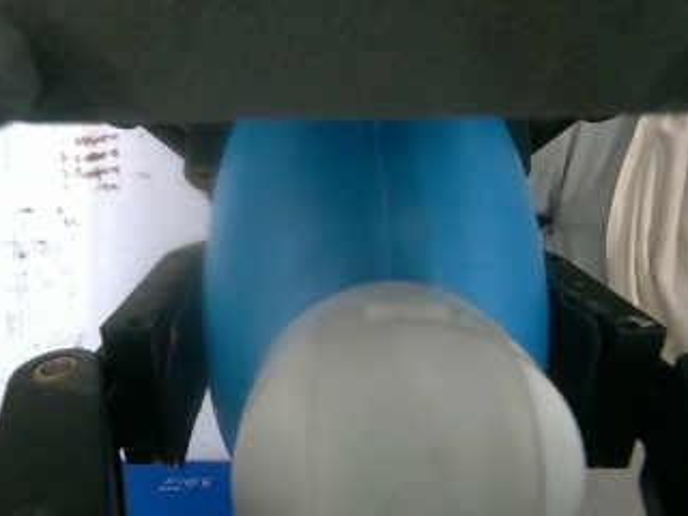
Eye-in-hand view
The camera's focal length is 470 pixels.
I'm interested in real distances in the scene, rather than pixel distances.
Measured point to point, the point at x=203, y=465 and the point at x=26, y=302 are 6.7 inches apart.
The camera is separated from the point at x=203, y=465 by 12.8 inches.
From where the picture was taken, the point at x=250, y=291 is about 2.8 inches away.
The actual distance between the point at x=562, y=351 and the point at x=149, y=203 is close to 11.5 inches.
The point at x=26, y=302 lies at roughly 12.2 inches from the camera.
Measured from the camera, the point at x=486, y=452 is 2.1 inches away.
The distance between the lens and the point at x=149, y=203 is 12.3 inches.
